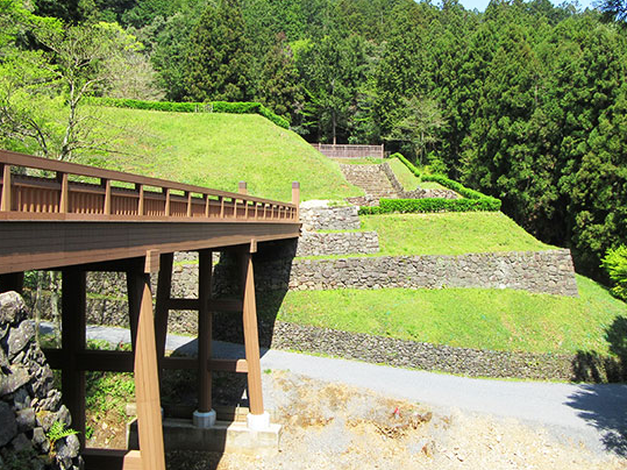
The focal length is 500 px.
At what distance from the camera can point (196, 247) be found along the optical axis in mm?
11439

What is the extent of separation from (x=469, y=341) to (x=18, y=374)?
18.9 m

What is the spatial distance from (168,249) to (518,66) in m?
38.0

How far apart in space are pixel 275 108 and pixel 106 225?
1889 inches

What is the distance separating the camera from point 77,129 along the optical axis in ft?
66.8

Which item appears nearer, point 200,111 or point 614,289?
point 614,289

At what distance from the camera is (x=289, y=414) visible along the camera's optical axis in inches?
664

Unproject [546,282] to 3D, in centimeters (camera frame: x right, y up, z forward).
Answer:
(1212, -245, 2554)

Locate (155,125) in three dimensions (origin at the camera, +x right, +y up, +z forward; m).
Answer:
(-13.30, 9.27, 42.17)

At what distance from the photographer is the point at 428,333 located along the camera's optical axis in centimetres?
2164

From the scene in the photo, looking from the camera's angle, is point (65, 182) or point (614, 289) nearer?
point (65, 182)

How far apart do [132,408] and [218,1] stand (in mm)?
77105

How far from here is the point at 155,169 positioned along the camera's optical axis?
35682mm

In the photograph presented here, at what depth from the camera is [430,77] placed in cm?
5240

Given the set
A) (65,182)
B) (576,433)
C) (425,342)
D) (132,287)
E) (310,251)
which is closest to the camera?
(65,182)

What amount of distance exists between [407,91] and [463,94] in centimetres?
678

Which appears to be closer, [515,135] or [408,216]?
[408,216]

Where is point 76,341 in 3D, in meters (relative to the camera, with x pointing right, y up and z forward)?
(-4.64, -2.08, 9.88)

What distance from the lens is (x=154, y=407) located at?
901cm

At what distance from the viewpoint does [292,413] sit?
16931 mm

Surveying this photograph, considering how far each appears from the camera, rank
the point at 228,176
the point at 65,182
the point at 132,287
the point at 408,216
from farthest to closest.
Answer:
the point at 228,176
the point at 408,216
the point at 132,287
the point at 65,182

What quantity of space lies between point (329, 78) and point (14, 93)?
43525 millimetres

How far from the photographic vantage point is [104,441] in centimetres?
1564
